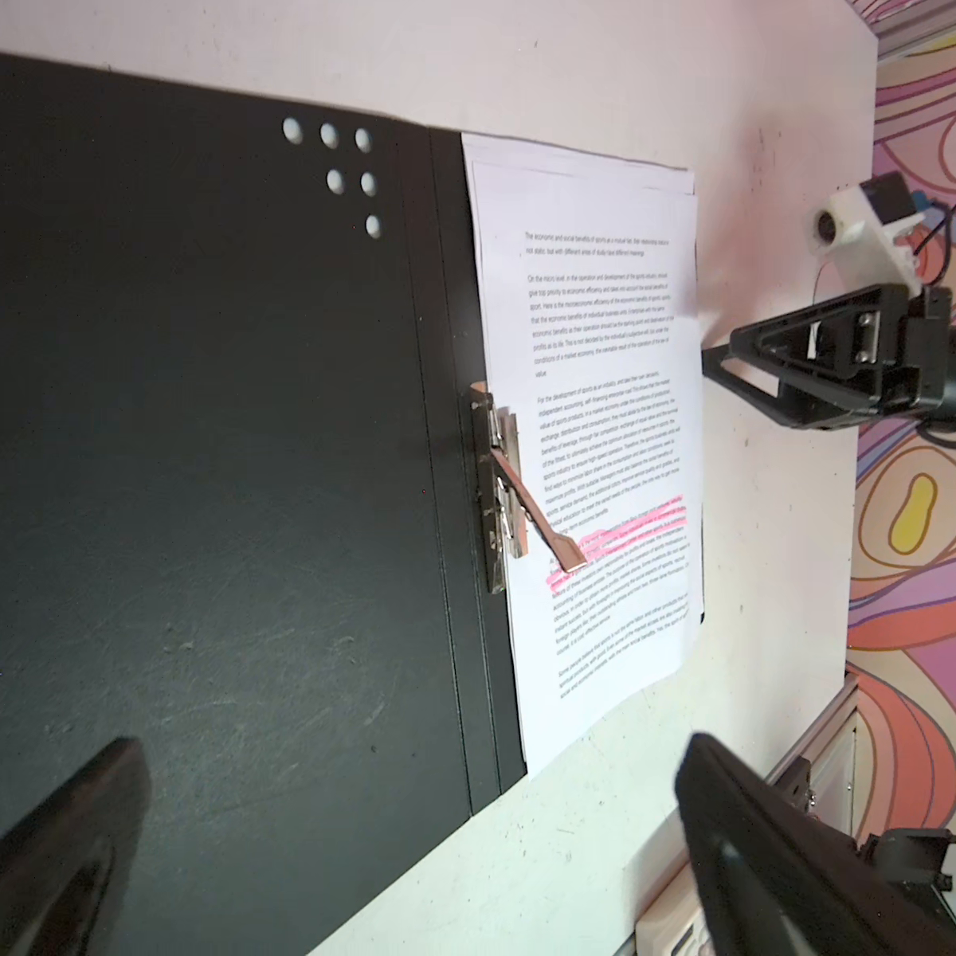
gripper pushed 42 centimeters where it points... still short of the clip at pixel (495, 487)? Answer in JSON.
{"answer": false}
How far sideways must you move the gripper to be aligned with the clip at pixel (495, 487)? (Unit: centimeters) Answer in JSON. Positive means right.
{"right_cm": 5}
